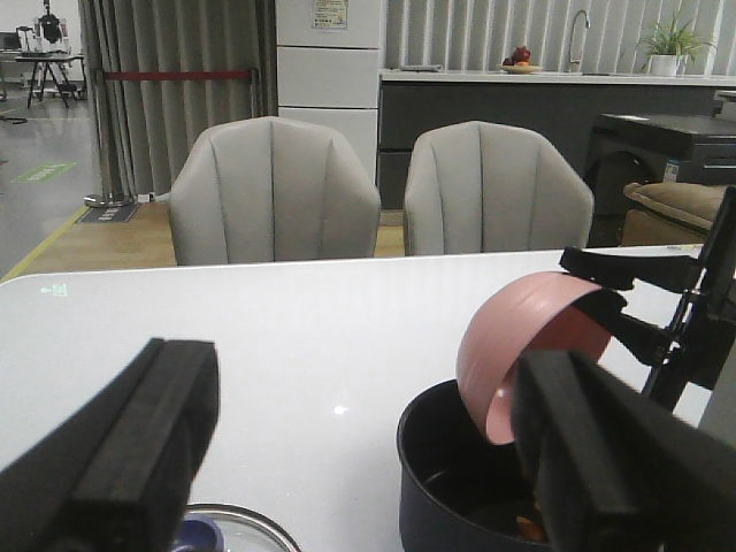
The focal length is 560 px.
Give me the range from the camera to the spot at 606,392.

8.8 cm.

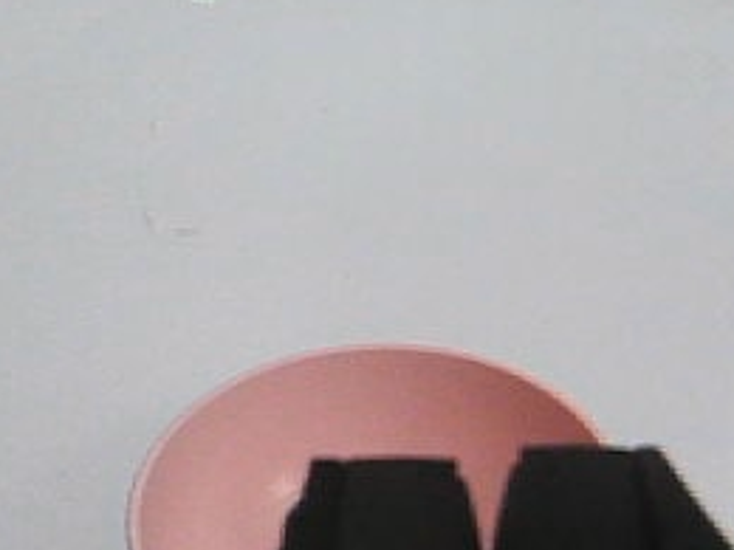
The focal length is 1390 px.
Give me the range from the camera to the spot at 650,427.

49.7 cm.

